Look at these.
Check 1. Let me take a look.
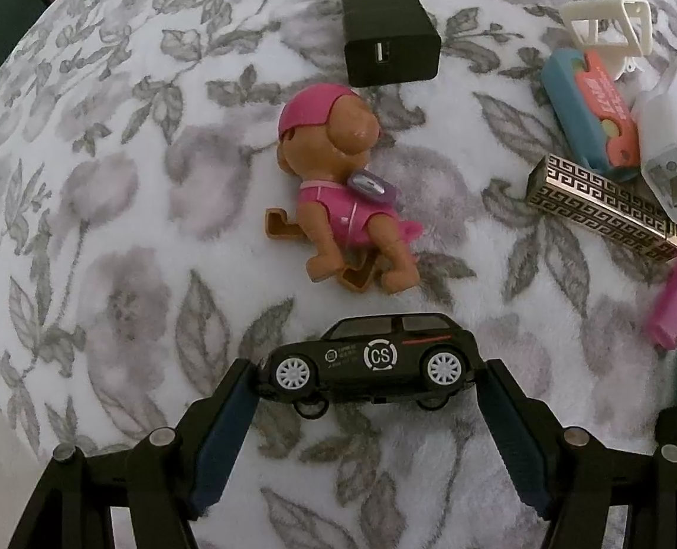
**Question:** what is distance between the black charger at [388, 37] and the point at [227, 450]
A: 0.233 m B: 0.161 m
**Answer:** B

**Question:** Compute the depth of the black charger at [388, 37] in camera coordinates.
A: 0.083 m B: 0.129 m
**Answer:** B

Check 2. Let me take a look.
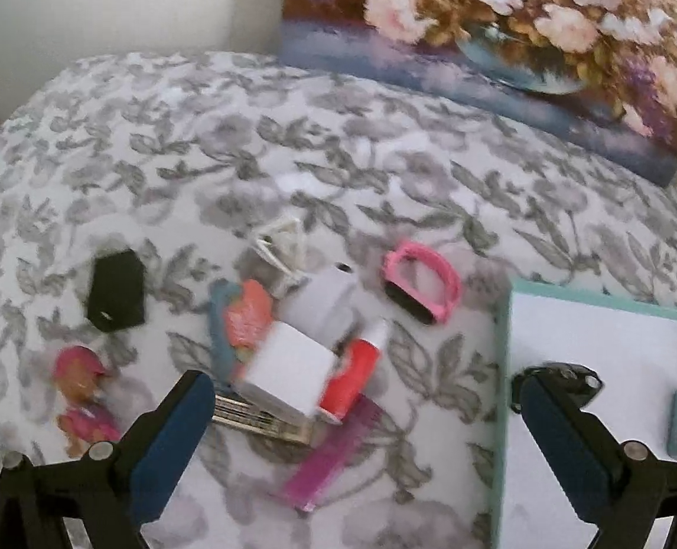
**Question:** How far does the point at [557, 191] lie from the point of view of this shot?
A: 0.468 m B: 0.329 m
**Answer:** B

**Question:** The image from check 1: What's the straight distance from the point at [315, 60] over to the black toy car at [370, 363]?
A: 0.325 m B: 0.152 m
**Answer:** B

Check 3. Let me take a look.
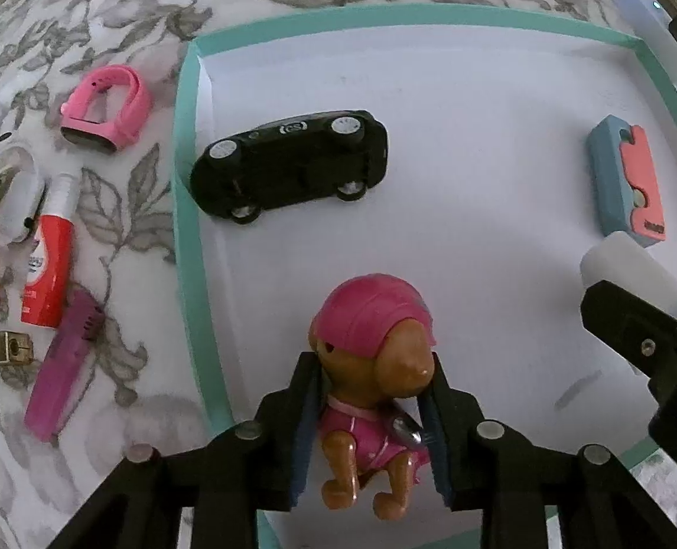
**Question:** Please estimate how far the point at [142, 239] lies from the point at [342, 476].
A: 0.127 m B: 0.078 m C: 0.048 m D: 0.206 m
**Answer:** A

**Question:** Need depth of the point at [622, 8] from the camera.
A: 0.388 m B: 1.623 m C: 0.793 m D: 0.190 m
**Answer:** D

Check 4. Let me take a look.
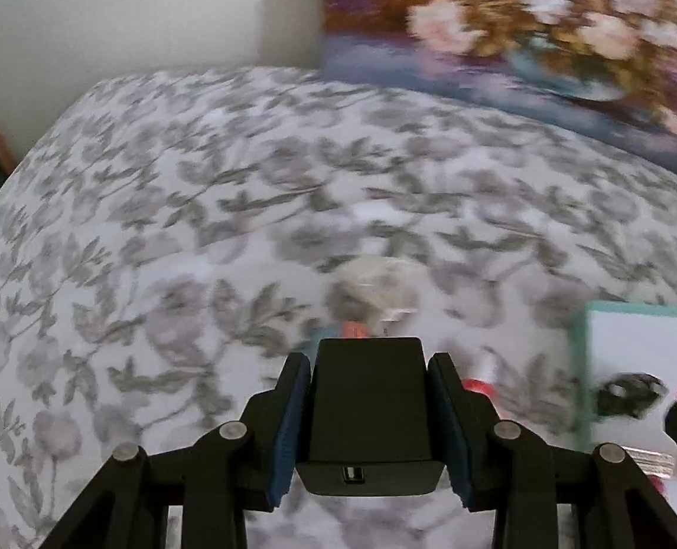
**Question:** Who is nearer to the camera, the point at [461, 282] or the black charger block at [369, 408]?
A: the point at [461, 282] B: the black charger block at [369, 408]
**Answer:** B

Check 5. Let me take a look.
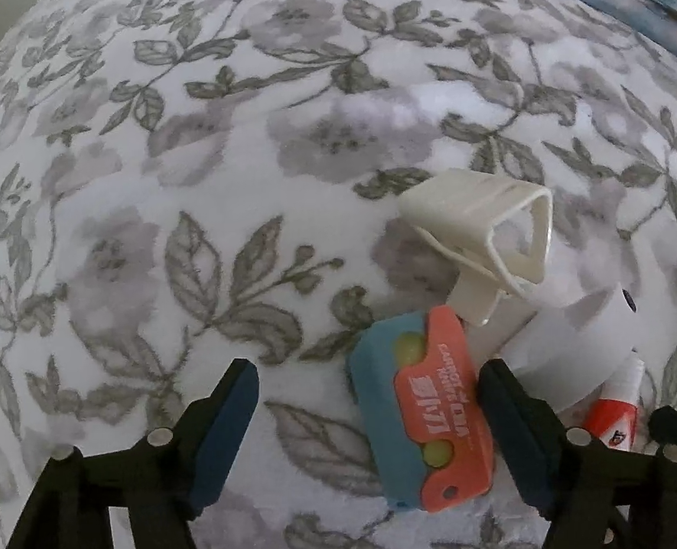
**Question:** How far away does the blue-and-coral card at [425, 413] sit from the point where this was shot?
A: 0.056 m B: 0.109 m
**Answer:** B

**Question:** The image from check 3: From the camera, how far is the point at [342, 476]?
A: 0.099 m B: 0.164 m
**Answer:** A

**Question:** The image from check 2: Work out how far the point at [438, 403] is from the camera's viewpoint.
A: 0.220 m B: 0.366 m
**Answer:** A

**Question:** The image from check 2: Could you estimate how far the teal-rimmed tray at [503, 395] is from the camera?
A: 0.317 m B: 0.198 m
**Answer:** B

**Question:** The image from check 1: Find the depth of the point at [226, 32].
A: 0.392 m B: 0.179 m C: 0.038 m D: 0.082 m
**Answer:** B

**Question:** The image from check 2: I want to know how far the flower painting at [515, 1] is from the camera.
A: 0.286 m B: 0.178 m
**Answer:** A

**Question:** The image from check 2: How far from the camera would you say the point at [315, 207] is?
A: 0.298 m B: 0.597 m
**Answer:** A

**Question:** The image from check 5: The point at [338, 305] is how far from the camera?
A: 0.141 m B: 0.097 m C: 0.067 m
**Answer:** A

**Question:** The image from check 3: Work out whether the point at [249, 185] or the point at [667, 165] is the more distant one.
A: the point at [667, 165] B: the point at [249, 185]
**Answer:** A

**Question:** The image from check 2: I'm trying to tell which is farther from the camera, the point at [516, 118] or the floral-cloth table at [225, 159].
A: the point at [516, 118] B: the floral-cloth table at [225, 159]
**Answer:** A

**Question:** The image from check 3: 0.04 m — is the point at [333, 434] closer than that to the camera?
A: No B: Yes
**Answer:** A

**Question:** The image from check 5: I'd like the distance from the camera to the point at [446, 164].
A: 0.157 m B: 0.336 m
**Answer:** A

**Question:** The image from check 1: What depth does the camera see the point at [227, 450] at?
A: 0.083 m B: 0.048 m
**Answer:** A

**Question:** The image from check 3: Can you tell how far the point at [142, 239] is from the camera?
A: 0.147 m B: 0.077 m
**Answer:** A

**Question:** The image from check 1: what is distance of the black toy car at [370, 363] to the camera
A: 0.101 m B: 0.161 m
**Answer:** A

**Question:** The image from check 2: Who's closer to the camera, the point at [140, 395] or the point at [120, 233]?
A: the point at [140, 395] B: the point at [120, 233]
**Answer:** A

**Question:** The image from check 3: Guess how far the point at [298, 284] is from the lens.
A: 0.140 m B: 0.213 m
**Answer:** A

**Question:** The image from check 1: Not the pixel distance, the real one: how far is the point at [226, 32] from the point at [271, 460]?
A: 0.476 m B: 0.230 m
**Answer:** B

